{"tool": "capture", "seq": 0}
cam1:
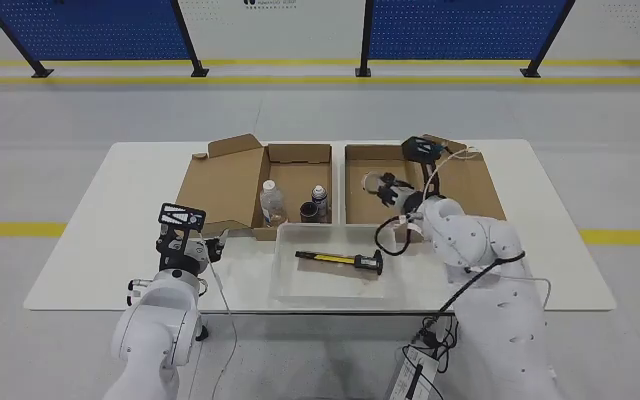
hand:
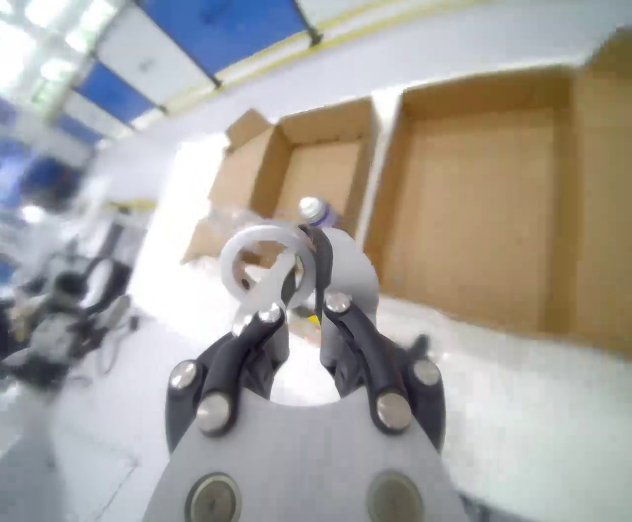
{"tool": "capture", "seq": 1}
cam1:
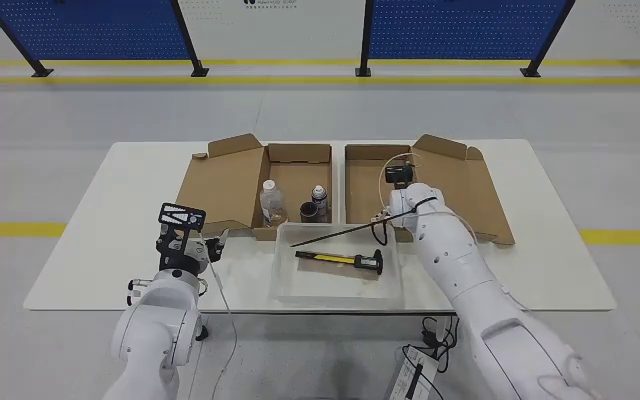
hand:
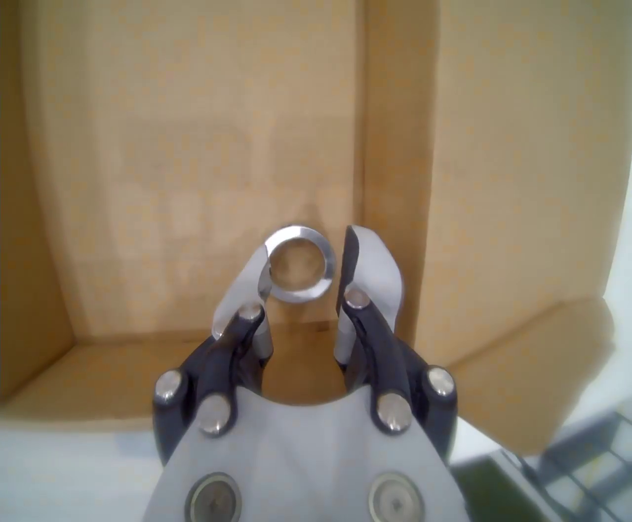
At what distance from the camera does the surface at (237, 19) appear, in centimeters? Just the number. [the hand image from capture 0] 210.3
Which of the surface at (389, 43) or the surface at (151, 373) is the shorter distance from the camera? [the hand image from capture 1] surface at (389, 43)
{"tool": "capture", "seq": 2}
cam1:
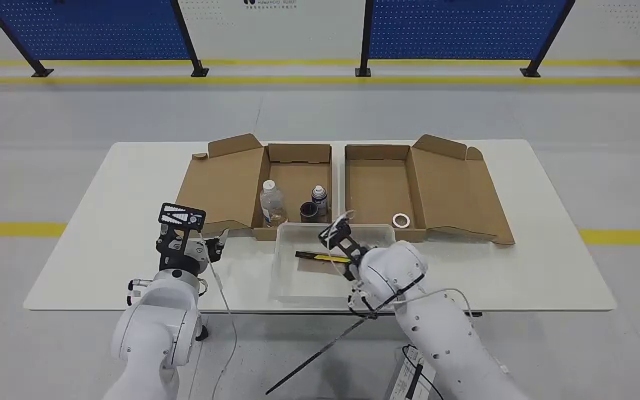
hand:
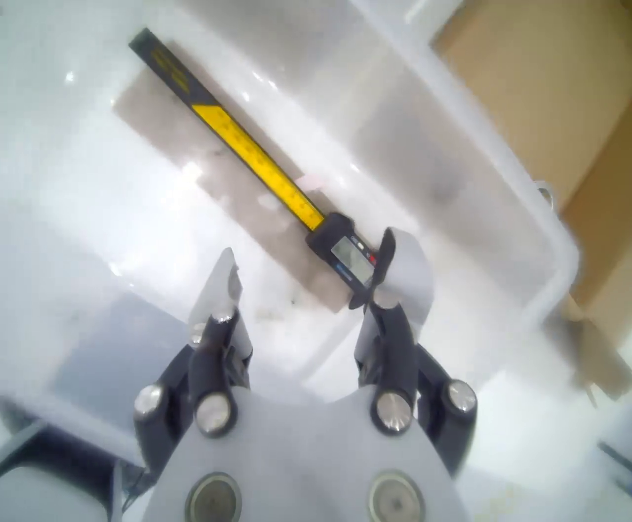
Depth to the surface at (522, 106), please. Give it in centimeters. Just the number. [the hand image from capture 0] 30.8
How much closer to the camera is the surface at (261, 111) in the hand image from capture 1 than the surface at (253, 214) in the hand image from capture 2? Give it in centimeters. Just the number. 3.3
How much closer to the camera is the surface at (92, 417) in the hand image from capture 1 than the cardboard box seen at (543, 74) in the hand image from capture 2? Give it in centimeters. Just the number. 8.2
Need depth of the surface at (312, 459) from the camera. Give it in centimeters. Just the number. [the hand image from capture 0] 5.0
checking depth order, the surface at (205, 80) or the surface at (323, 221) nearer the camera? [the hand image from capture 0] surface at (323, 221)
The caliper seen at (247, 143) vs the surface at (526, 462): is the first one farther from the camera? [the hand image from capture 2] Nope.
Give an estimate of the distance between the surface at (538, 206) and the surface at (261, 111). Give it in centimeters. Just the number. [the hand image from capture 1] 17.2
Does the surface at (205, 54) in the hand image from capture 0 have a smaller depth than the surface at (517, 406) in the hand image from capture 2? Nope.
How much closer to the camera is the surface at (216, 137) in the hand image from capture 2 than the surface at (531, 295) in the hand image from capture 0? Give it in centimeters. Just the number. 10.2
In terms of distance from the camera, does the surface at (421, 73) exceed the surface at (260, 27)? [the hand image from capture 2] Nope.
